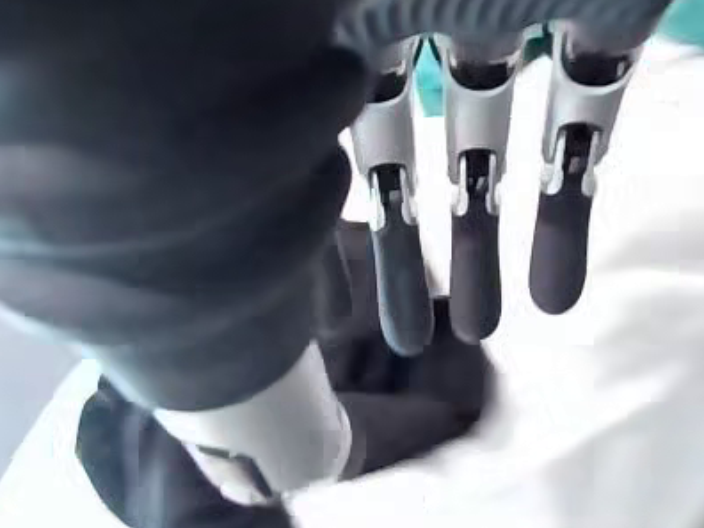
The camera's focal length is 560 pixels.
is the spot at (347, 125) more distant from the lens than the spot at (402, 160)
no

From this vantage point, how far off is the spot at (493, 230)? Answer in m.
That's 0.161 m.

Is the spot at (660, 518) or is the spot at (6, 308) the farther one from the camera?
The spot at (660, 518) is further away.

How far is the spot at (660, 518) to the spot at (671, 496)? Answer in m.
~0.011 m

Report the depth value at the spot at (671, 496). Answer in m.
Its depth is about 0.248 m.

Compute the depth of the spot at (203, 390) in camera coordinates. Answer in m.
The spot at (203, 390) sits about 0.081 m away.

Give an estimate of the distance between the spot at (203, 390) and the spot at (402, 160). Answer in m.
0.084 m

